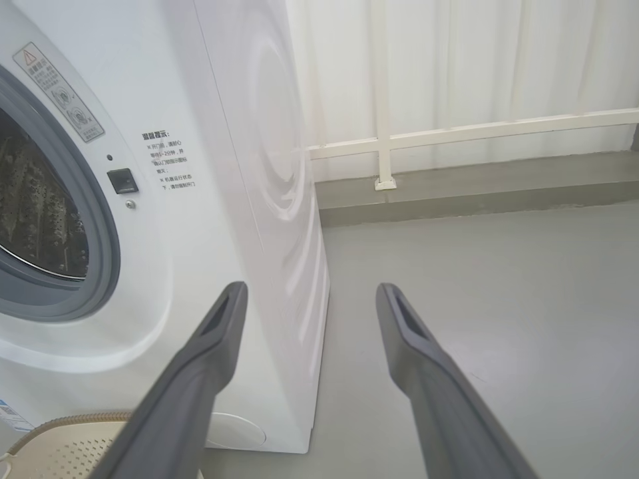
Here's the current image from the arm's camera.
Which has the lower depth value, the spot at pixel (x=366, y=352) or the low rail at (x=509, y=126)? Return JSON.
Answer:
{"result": "spot at pixel (x=366, y=352)"}
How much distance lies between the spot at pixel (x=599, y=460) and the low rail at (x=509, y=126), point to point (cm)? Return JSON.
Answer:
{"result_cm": 96.6}
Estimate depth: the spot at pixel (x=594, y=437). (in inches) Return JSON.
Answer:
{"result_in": 18.0}
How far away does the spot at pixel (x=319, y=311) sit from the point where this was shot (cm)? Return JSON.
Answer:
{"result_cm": 67.9}
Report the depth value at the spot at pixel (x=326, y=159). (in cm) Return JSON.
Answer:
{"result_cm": 126.4}
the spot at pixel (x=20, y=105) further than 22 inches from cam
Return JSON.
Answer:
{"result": false}
